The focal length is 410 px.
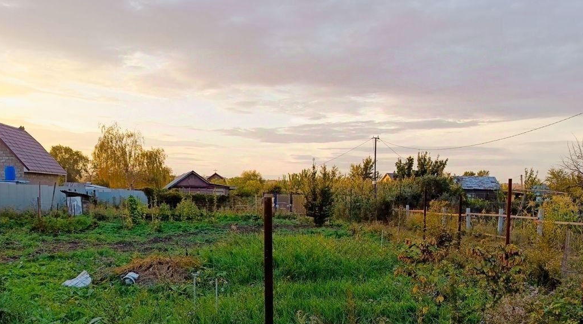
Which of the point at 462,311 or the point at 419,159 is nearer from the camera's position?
the point at 462,311

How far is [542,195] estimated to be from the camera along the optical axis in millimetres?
13359

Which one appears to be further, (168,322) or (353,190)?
(353,190)

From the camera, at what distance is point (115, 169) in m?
37.4

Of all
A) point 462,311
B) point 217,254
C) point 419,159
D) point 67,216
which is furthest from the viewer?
point 419,159

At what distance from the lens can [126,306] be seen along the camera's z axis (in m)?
4.91

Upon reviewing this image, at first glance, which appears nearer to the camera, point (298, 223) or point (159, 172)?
point (298, 223)

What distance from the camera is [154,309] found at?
4818 millimetres

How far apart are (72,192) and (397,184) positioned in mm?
15823

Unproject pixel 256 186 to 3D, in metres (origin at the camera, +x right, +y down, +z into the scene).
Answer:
(-3.37, 2.45, 40.31)

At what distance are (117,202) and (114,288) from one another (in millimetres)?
20632

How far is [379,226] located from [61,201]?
15295 millimetres

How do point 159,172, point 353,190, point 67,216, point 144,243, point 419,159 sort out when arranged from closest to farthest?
point 144,243 < point 67,216 < point 353,190 < point 419,159 < point 159,172

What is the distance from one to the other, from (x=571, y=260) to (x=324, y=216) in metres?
11.8

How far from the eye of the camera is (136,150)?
3816 cm

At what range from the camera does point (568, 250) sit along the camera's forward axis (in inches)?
248

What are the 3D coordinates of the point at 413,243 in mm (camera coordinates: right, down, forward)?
(1291, 865, 4281)

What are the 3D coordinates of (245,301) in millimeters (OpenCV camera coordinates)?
(-538, 1651, 4869)

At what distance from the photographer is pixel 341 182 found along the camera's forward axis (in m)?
23.0

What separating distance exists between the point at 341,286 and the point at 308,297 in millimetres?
608

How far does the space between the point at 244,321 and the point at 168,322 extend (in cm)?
78

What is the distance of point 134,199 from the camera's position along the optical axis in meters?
17.3

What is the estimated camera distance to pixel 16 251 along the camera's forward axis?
981 centimetres
